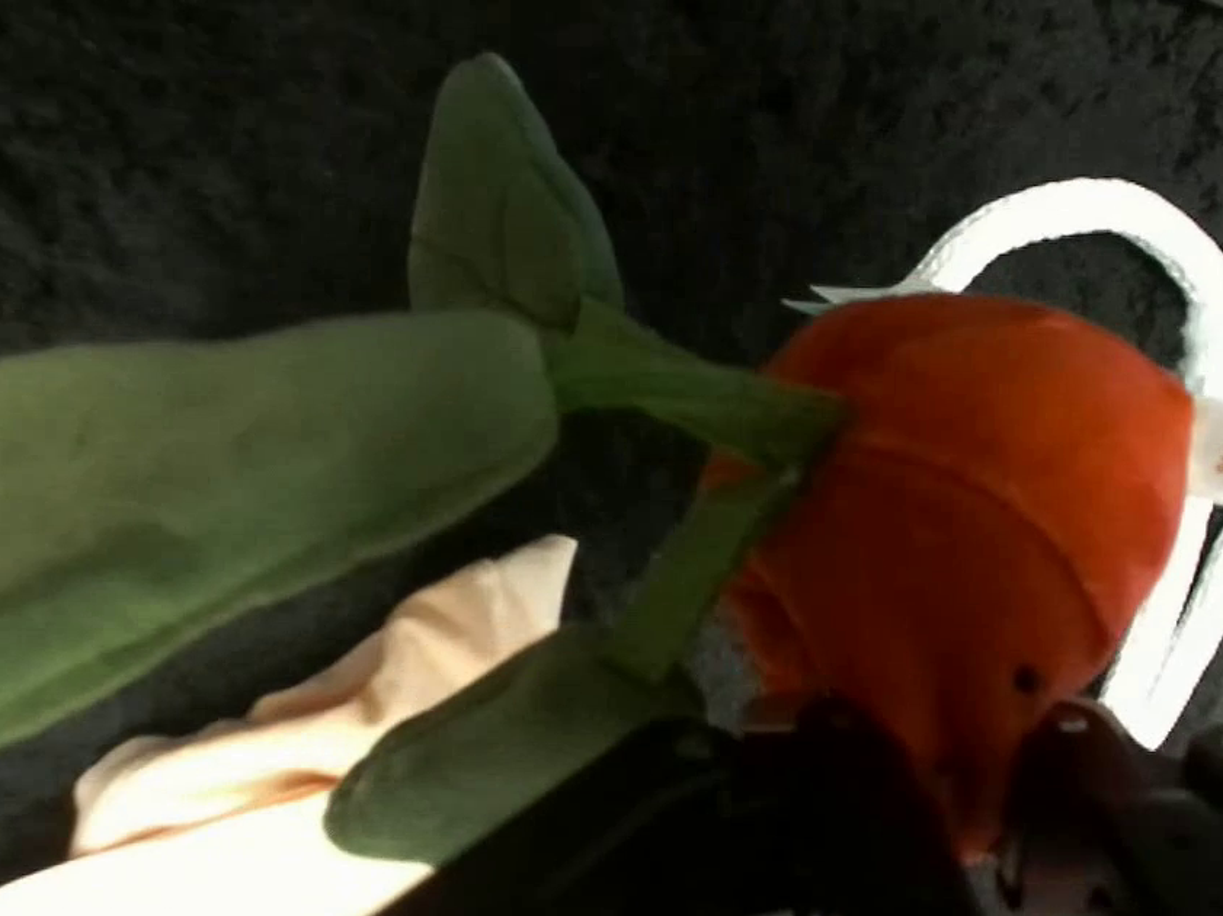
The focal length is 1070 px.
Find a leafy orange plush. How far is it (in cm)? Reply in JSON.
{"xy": [975, 450], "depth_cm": 13.4}
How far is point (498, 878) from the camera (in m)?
0.098
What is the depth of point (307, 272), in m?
0.241
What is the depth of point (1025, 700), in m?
0.130
